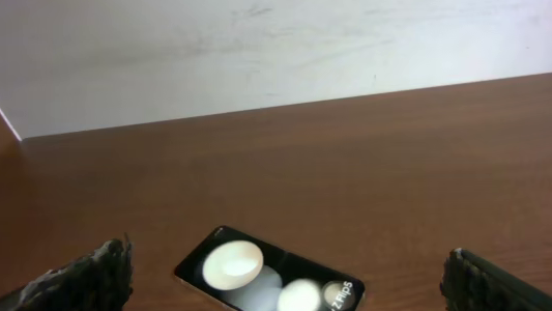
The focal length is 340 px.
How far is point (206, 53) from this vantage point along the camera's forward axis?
580mm

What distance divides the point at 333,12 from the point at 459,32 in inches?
8.46

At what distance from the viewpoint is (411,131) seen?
0.478 m

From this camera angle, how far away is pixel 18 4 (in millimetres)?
552

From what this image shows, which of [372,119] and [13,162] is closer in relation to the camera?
[372,119]

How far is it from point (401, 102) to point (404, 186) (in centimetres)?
23.1

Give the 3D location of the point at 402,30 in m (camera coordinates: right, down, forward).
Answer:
(0.211, -0.208, 0.544)

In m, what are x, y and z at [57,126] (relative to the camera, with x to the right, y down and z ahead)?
(-0.422, -0.056, 0.668)

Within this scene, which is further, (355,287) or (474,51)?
(474,51)

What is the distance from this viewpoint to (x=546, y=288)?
25.0 cm

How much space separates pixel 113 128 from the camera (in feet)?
2.172

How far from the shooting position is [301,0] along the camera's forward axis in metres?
0.529

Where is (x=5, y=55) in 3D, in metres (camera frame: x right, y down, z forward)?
(-0.466, -0.173, 0.597)

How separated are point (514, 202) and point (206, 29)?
0.497 metres

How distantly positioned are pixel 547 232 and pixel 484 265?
0.956 feet

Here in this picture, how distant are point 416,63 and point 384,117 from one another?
13.3cm

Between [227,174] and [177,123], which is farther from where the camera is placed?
[177,123]

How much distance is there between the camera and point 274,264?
0.310 m

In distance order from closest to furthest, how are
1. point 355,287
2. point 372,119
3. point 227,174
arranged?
1. point 355,287
2. point 227,174
3. point 372,119

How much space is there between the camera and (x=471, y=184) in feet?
1.194

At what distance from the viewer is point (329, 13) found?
0.537m

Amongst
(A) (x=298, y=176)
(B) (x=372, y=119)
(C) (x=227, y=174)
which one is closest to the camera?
(A) (x=298, y=176)

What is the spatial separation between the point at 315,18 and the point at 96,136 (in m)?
0.450
